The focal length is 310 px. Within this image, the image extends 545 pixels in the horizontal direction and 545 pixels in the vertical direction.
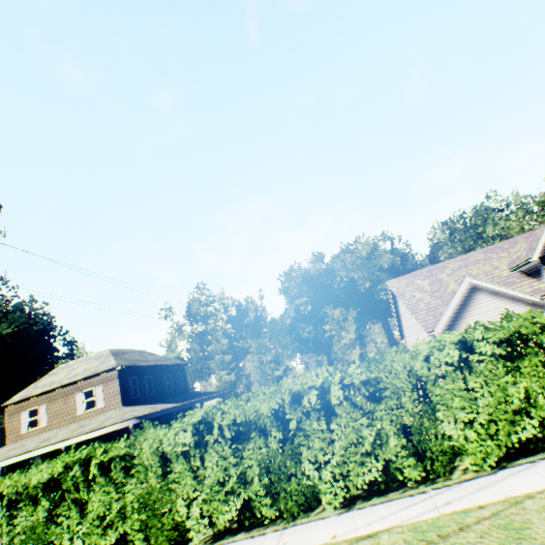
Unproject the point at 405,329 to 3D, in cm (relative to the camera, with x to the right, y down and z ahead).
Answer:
(1087, 474, 2487)

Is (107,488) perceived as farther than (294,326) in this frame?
No

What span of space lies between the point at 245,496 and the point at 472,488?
534 centimetres

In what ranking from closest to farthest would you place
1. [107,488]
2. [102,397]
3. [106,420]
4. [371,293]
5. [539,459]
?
[539,459]
[107,488]
[106,420]
[102,397]
[371,293]

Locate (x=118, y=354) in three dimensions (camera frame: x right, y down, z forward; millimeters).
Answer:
(-13032, 7086, 26756)

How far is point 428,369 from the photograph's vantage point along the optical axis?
316 inches

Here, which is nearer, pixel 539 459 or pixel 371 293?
pixel 539 459

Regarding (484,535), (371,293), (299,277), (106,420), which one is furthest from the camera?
(371,293)

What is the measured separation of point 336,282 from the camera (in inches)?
2288

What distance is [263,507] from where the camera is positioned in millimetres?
8264

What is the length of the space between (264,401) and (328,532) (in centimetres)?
369

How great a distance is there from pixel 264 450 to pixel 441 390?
192 inches

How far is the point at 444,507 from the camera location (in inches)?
241

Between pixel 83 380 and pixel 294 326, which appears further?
pixel 294 326

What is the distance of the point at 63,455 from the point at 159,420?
18768 mm

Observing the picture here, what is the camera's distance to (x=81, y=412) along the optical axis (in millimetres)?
23681

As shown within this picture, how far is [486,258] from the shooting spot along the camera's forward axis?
2096 centimetres

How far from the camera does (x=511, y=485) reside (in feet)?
20.1

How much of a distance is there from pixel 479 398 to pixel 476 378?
52 cm

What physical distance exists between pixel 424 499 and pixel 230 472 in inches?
189

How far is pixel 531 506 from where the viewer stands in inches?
207

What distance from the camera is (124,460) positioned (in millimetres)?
9080

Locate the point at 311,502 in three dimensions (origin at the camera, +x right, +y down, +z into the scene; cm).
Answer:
(103, 603, 797)
